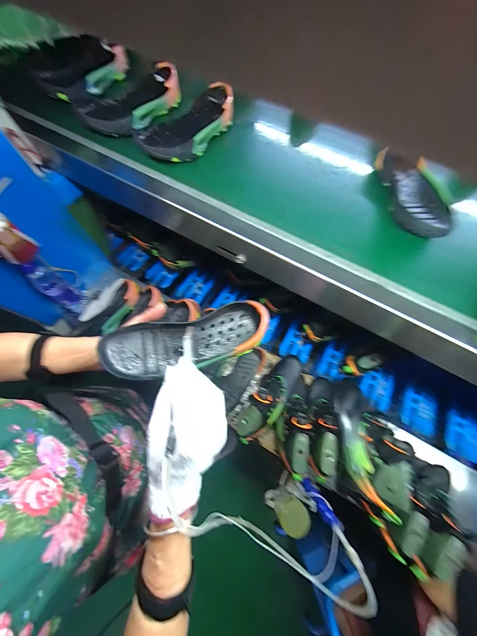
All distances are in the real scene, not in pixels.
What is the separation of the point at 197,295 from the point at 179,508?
0.631 metres

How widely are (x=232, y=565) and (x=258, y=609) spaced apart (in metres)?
0.217

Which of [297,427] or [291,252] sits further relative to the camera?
[297,427]

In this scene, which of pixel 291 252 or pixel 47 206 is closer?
pixel 291 252

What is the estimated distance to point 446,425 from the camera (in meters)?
0.669

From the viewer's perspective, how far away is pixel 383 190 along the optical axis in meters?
0.432

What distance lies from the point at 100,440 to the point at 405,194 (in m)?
0.706

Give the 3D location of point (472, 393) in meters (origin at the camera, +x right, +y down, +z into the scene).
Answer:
(0.712, 0.230, 0.655)

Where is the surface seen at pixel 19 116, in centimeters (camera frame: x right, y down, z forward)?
(-47.9, -44.2, 47.2)

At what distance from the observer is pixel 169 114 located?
1.626 ft

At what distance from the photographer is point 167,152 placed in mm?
407

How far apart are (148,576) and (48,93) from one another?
865mm

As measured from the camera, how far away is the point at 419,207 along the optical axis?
16.12 inches

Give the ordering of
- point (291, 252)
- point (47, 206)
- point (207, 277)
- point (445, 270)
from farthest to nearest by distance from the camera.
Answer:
1. point (207, 277)
2. point (47, 206)
3. point (445, 270)
4. point (291, 252)

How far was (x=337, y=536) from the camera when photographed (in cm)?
41.1

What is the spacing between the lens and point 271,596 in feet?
3.911

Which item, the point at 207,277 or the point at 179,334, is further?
the point at 207,277

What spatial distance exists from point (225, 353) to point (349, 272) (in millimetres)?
249

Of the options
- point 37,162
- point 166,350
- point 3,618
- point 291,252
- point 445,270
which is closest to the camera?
point 3,618

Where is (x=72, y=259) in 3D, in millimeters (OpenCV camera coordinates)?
(-588, -208, 763)

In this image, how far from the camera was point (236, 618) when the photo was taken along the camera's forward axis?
1217 millimetres

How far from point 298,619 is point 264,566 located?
246mm

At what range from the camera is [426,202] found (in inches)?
16.37
